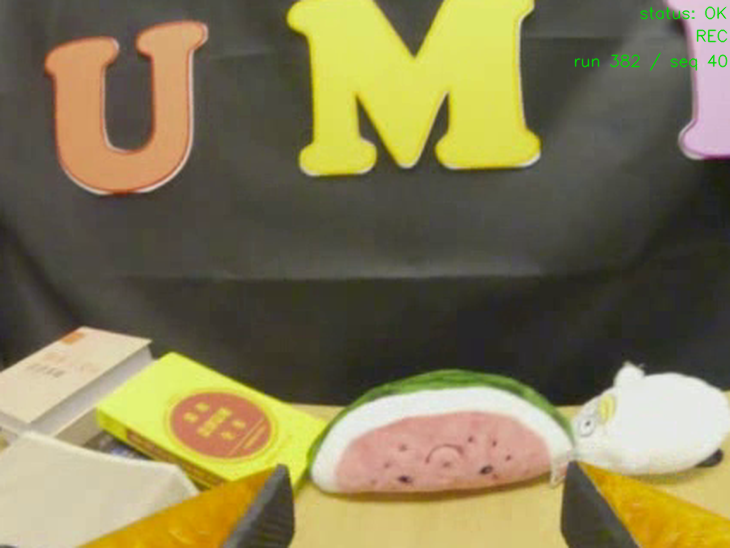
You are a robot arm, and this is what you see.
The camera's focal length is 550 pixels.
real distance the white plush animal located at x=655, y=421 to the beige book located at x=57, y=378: 763 mm.
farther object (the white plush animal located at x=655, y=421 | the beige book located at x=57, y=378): The beige book.
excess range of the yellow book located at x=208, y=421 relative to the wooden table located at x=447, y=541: 143 mm.
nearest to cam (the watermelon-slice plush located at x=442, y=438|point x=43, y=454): Point x=43, y=454.
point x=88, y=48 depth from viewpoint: 818 mm.
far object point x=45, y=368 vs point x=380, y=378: Point x=380, y=378.
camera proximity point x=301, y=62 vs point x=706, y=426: Point x=706, y=426.
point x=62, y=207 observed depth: 909 mm.
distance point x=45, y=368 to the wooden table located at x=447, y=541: 608 mm.
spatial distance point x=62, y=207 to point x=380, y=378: 671 mm.
